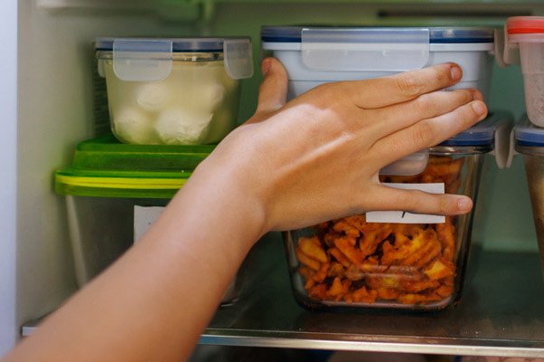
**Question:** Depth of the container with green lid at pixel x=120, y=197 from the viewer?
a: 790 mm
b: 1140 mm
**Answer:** b

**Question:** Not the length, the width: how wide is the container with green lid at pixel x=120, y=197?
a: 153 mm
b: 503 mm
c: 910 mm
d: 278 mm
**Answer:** a

